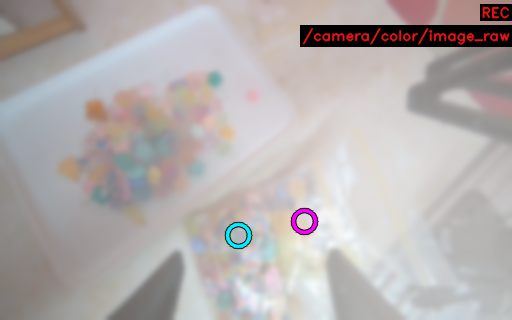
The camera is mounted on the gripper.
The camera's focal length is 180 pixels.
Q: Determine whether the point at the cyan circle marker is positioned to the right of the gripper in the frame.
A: No
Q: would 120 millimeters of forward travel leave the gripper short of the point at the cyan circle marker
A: No
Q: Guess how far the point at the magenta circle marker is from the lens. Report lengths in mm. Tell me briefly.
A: 218 millimeters.
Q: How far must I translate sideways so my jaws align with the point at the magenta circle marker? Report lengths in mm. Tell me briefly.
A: Maybe 63 millimeters right.
